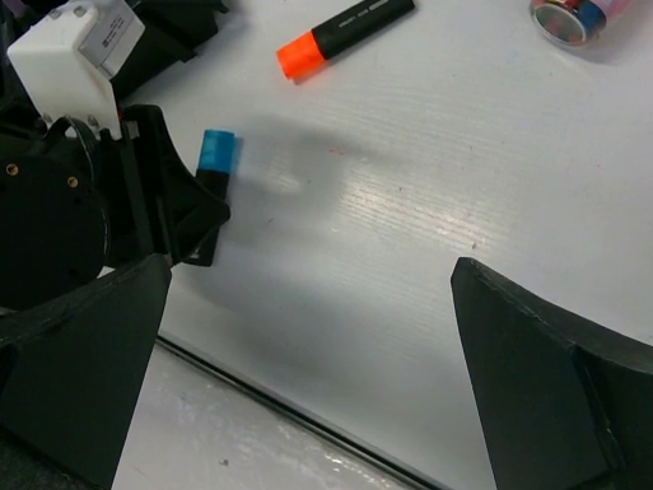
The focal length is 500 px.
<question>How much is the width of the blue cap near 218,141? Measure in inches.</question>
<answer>1.0</answer>
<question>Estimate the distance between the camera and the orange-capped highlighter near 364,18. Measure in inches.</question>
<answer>13.7</answer>
